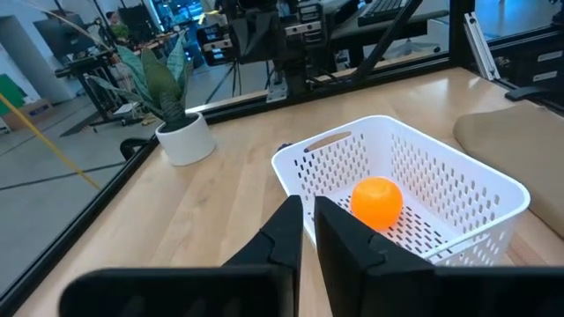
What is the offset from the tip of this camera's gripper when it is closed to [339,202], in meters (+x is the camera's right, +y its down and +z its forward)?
(0.057, 0.030, 0.236)

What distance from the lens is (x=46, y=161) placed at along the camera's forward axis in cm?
352.9

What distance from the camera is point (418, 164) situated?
0.295m

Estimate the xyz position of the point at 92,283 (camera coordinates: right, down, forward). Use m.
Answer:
(-0.024, 0.015, 0.035)

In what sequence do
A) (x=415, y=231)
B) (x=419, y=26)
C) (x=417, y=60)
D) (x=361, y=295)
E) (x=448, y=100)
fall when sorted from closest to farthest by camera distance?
(x=361, y=295) < (x=415, y=231) < (x=448, y=100) < (x=417, y=60) < (x=419, y=26)

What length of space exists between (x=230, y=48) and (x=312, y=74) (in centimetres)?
33.6

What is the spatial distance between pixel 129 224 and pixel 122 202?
0.082 m

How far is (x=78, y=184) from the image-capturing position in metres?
2.743

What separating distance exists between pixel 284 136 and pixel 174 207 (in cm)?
23.5

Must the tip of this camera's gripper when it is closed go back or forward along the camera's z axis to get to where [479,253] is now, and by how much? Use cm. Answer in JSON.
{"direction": "forward", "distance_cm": 8.5}

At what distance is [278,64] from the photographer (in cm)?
66.1

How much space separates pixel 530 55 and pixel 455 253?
656 millimetres

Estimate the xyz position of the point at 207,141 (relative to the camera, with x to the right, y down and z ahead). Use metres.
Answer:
(-0.152, -0.040, 0.567)

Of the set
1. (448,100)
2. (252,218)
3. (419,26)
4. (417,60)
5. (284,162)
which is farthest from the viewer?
(419,26)

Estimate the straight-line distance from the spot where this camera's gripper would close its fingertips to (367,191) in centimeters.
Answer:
19.7

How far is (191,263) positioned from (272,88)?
0.521 metres

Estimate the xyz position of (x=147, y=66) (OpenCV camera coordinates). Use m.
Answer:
(-0.223, -0.155, 0.463)

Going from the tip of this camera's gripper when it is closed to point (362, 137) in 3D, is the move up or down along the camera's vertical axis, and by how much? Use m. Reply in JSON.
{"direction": "up", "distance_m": 0.047}

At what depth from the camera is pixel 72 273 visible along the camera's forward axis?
14.69 inches

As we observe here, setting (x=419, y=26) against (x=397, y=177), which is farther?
(x=419, y=26)

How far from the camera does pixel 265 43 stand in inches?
14.83

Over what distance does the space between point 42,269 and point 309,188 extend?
14.71 inches

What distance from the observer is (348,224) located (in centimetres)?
8.0

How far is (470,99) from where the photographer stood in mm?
486

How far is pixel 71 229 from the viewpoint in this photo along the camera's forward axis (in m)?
0.436

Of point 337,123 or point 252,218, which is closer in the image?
point 252,218
